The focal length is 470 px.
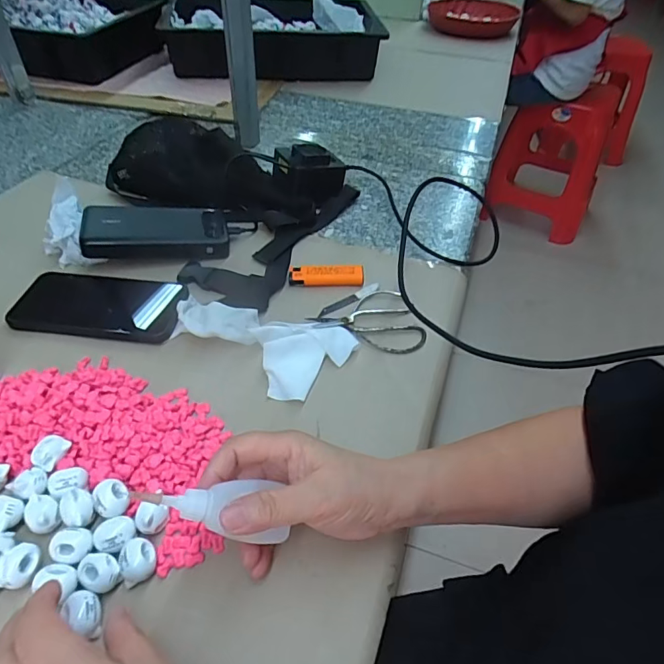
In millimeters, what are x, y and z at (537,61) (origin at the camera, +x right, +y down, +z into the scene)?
(678, -896, 1562)

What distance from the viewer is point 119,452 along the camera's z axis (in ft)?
1.13

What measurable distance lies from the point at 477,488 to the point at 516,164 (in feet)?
7.00

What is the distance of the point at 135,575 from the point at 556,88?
1.85 metres

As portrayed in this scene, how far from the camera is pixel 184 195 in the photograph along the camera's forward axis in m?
0.61

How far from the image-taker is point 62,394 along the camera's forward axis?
0.37 meters

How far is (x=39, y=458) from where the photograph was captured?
335 mm

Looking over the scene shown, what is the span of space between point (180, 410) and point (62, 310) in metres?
0.18

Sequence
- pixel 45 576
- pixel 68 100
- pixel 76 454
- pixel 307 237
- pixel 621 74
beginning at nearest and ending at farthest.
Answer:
pixel 45 576
pixel 76 454
pixel 307 237
pixel 68 100
pixel 621 74

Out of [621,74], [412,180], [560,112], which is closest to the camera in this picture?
[412,180]

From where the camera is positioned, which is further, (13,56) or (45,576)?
(13,56)

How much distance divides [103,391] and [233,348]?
0.12m

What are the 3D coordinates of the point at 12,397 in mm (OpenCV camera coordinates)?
(-253, 51, 362)

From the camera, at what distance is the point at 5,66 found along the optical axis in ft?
2.71

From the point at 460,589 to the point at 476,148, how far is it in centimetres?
66.2

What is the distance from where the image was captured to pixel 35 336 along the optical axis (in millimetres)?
442

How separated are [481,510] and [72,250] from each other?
1.589ft

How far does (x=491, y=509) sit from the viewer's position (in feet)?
1.06

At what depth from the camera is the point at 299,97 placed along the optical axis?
922 millimetres

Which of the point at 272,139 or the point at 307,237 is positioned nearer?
the point at 307,237

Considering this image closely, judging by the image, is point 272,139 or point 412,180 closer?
point 412,180

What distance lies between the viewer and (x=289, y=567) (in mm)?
309

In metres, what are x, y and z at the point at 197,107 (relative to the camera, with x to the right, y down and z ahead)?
(-0.248, -0.412, 0.849)
